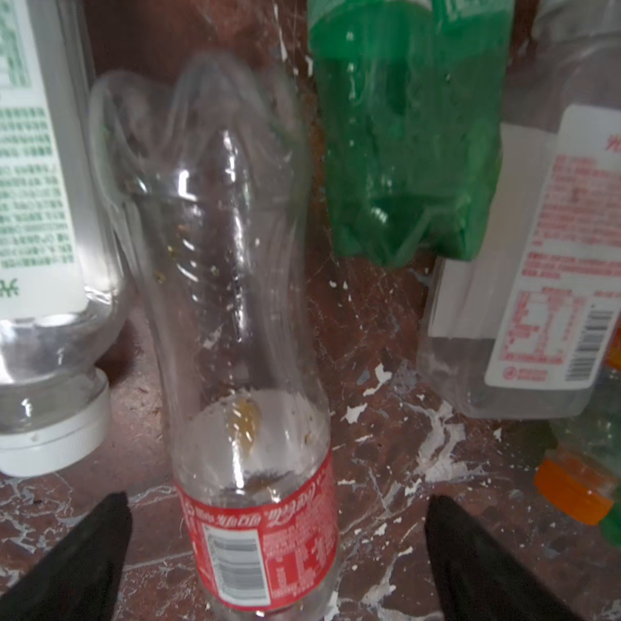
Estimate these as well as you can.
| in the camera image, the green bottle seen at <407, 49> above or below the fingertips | above |
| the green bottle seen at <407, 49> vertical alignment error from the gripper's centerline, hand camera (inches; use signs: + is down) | -4.0 |
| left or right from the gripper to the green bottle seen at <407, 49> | right |
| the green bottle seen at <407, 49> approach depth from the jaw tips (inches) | 2.0 |
